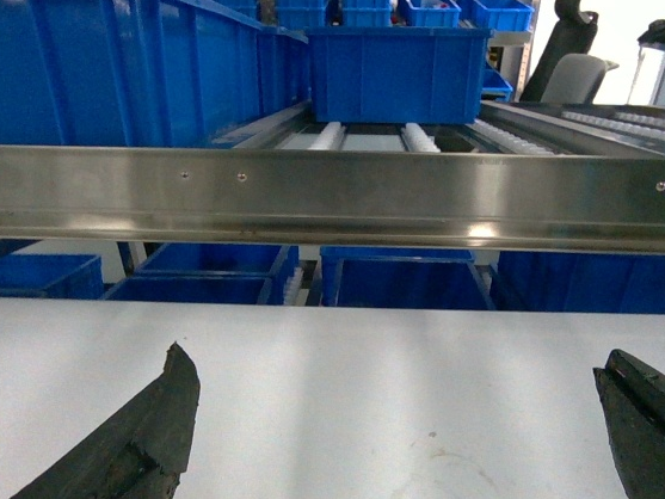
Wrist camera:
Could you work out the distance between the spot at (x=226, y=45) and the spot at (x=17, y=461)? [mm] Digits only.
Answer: 560
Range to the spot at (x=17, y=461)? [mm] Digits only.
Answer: 387
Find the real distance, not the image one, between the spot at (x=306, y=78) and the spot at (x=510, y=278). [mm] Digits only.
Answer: 654
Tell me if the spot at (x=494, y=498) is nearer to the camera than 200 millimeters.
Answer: no
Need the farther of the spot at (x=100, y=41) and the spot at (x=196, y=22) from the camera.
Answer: spot at (x=196, y=22)
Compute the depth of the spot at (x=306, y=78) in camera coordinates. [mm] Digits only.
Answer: 1138
